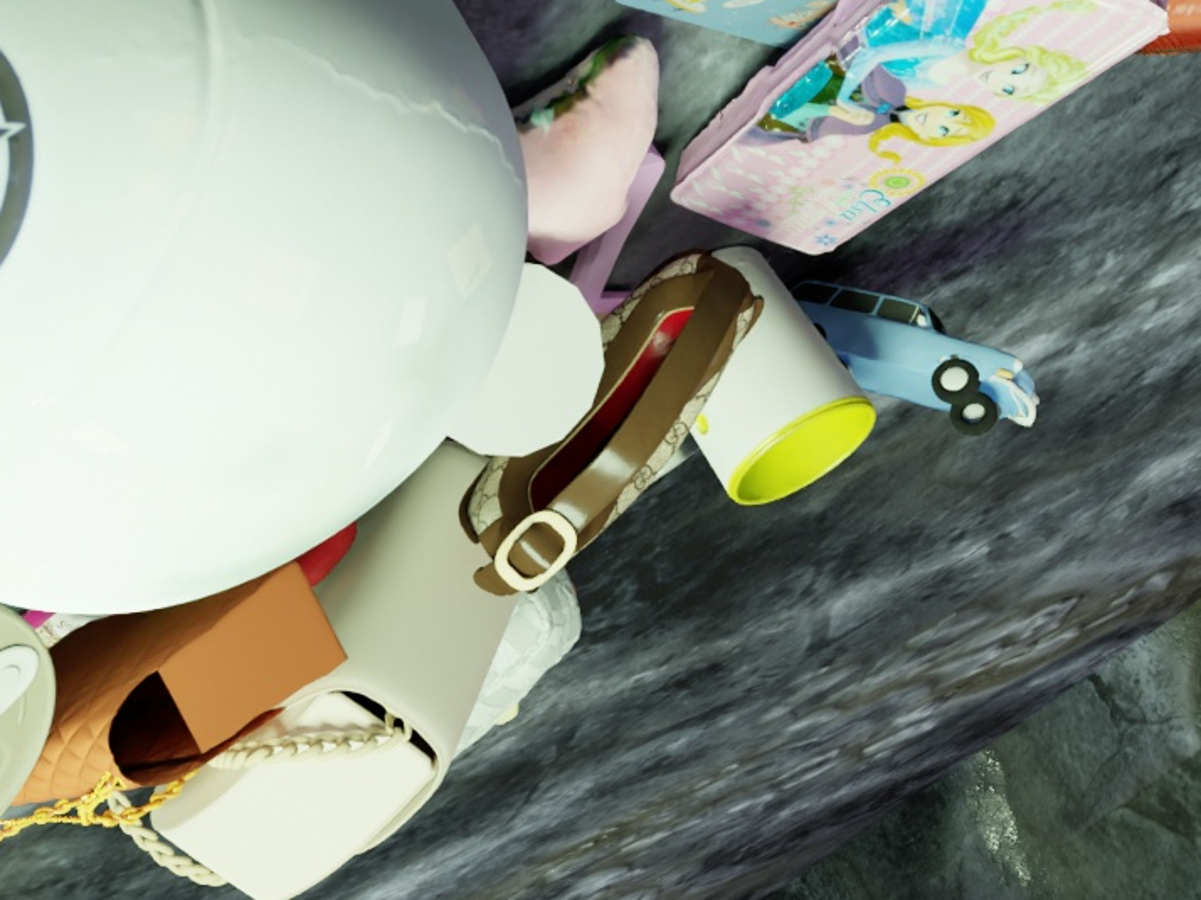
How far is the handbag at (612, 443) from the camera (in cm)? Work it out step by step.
Endpoints: (735, 268), (479, 586)
Actual span ≈ 16.8 cm
Span in the image = √((735 - 479)² + (586 - 268)²) = 408 px
Focal length ≈ 1540 px
Distance from the camera = focal length · actual span / span in the image = 1540 · 16.8 / 408 = 63.4 cm
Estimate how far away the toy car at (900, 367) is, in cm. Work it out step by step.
Endpoints: (794, 298), (1039, 403)
Actual span ≈ 14.2 cm
Span in the image = √((1039 - 794)² + (403 - 298)²) = 267 px
Distance from the camera = focal length · actual span / span in the image = 1540 · 14.2 / 267 = 81.9 cm
